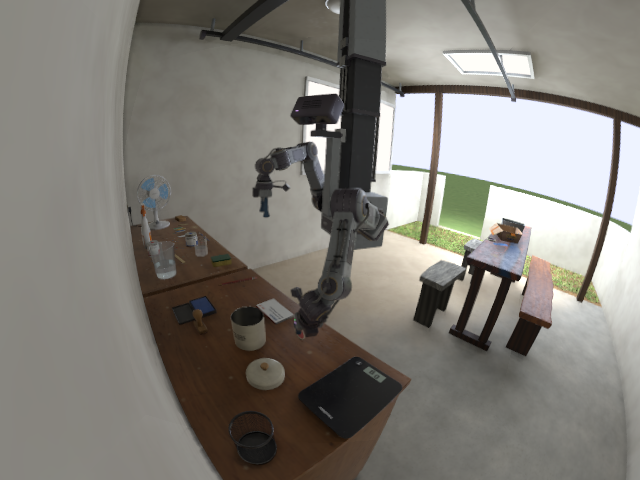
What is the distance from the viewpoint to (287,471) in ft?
1.159

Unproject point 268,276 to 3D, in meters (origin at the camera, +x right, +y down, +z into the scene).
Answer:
(-0.566, 0.401, 2.778)

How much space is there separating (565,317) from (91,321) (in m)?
3.557

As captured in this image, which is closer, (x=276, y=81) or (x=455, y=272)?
(x=455, y=272)

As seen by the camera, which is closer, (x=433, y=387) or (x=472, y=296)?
(x=433, y=387)

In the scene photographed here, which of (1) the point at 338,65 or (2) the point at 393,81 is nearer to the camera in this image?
(1) the point at 338,65

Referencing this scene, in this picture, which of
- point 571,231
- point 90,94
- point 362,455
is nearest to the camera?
point 90,94

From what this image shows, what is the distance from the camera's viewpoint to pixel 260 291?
3.277ft

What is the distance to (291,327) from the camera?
2.631ft

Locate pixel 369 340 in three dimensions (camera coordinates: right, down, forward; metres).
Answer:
(0.383, 0.778, 1.870)

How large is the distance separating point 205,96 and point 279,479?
2601 millimetres

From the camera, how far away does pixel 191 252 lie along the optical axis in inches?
51.51

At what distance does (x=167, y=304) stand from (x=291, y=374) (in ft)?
1.847

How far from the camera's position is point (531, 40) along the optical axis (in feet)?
3.763

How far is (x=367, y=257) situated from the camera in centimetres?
342.2

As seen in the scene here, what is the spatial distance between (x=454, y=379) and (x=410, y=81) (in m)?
3.906

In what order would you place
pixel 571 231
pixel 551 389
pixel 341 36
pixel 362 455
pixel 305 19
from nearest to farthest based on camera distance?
pixel 362 455 → pixel 341 36 → pixel 551 389 → pixel 305 19 → pixel 571 231

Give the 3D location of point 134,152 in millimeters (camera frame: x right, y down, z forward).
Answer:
(-1568, -740, 1701)

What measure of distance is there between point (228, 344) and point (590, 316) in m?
3.869

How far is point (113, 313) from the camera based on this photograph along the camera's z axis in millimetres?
116

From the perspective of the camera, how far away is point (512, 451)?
2.646ft

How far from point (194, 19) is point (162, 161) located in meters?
1.339

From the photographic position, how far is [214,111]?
207.6 cm
